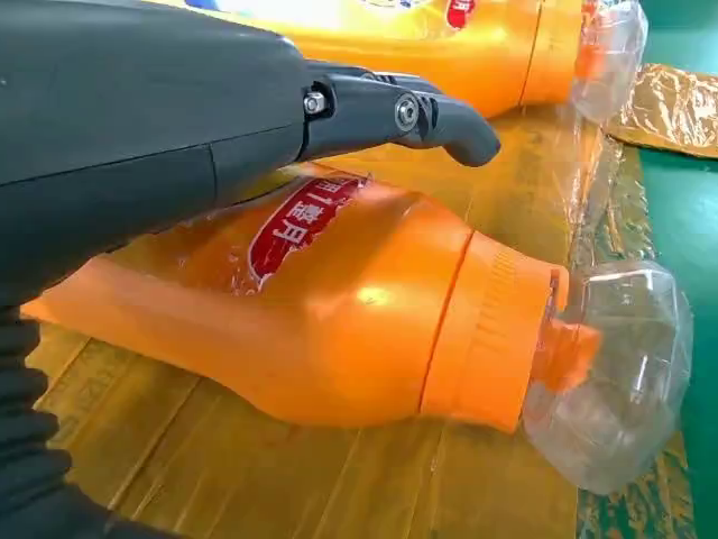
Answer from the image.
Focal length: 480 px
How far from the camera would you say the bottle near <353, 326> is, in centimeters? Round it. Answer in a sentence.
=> The distance between the lens and the bottle near <353, 326> is 11 centimeters.
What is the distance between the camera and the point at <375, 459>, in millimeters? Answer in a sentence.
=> The distance between the lens and the point at <375, 459> is 139 millimeters.
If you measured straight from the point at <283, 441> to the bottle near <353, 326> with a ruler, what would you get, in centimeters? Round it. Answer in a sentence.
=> The direct distance between the point at <283, 441> and the bottle near <353, 326> works out to 5 centimeters.
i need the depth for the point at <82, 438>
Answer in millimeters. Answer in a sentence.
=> The camera is separated from the point at <82, 438> by 142 millimeters.
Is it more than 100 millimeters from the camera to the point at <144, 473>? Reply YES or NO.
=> YES
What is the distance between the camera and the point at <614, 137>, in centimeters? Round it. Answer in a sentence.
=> The range from the camera to the point at <614, 137> is 27 centimeters.
